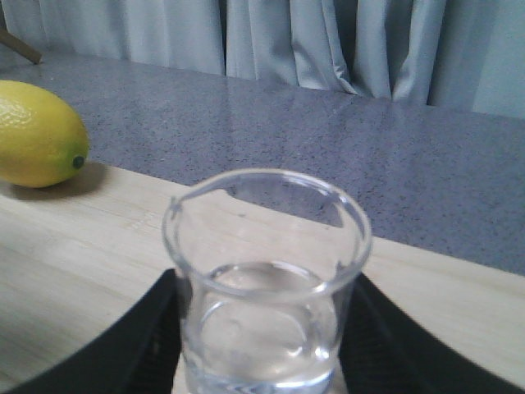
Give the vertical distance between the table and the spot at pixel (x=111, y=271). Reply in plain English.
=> It's 0.0 centimeters up.
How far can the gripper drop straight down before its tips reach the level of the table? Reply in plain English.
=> I'd estimate 5.4 centimeters.
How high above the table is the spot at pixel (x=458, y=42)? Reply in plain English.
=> Its height is 7.9 centimeters.
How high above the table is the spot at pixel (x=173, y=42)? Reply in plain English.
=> Its height is 3.3 centimeters.
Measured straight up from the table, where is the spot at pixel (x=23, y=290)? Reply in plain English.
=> Its height is 0.0 centimeters.
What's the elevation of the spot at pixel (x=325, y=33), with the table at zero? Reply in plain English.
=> Its height is 7.5 centimeters.
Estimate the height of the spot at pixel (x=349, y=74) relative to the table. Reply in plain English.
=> It's 2.6 centimeters up.
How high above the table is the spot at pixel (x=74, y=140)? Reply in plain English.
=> It's 3.7 centimeters up.
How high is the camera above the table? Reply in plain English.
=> It's 13.7 centimeters up.
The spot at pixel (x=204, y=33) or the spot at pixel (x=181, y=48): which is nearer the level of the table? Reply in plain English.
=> It's the spot at pixel (x=181, y=48).
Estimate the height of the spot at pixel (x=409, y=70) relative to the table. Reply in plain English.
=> It's 4.5 centimeters up.
